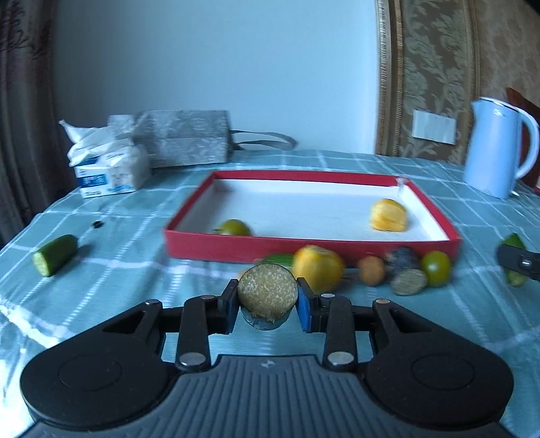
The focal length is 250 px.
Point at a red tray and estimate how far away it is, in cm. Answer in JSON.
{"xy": [236, 248], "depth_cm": 23.0}
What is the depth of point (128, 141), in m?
0.40
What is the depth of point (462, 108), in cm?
59.1
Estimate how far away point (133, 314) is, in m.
0.08
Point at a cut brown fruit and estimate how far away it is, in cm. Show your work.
Location: (267, 292)
Edges: (257, 317), (277, 264)
Apparent size = √((277 - 257)² + (317 - 264)²) = 57 px
Actual size ≈ 3.0 cm
Distance = focal length × actual size / apparent size = 250 × 3.0 / 57 = 13.2 cm
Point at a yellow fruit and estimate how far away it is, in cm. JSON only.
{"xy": [319, 268], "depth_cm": 18.6}
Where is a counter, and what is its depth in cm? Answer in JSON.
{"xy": [456, 323], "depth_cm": 15.7}
